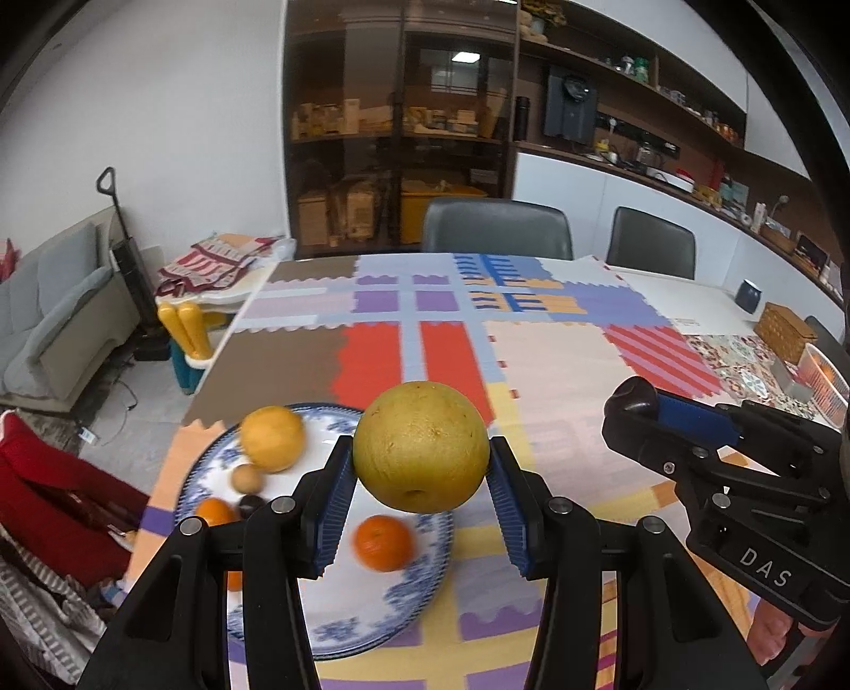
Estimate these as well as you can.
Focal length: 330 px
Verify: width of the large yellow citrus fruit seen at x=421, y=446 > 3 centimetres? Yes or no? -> yes
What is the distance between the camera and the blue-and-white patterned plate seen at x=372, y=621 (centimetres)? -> roughly 15.0 centimetres
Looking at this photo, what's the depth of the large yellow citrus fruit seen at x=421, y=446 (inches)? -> roughly 3.6 inches
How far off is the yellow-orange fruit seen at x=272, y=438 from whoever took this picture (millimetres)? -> roughly 214 millimetres
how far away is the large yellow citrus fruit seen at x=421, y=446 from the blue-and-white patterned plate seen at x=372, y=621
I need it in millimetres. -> roughly 148 millimetres
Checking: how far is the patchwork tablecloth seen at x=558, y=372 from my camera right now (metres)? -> roughly 0.355 metres
